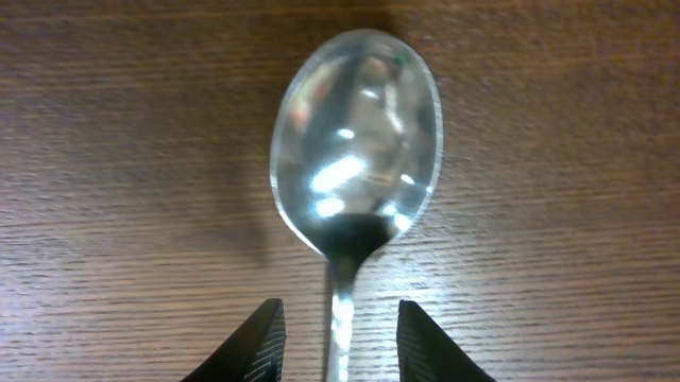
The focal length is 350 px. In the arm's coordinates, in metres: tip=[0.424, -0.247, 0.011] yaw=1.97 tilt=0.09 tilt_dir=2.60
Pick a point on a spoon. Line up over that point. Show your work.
Spoon: at (359, 136)
Where the gripper would land: (332, 282)
Offset right in the picture ~ 0.006 m
Offset up in the picture ~ 0.047 m
Picture right, in the arm's axes = (cos(yaw), sin(yaw)) = (cos(1.97), sin(1.97)) = (-0.389, 0.921)
Picture up, in the arm's axes = (-sin(yaw), cos(yaw)) = (-0.921, -0.389)
Move = offset right * picture right + offset up * picture up = 0.006 * (-0.389, 0.921) + 0.047 * (-0.921, -0.389) = (-0.046, -0.013) m
Goal = tip + move = (0.424, -0.247) + (-0.046, -0.013) = (0.378, -0.260) m
Distance to move = sqrt((-0.046)**2 + (-0.013)**2) = 0.048 m
Lined up before the move (within 0.02 m)? 0.048 >= 0.02, so no
